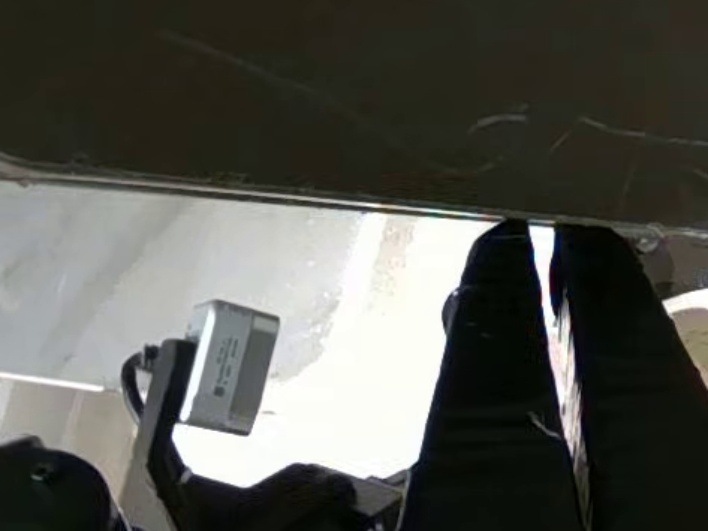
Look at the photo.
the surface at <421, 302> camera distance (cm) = 76.3
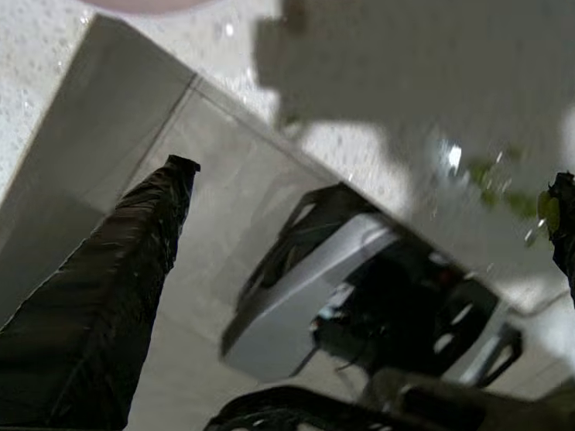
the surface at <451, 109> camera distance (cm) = 22.9
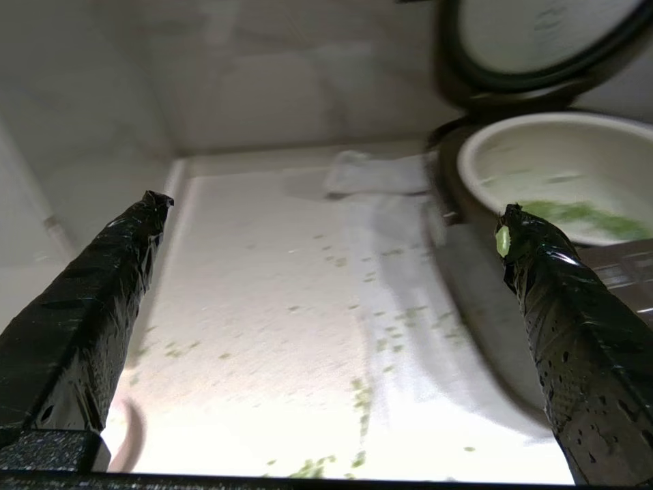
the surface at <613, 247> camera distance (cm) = 35.9
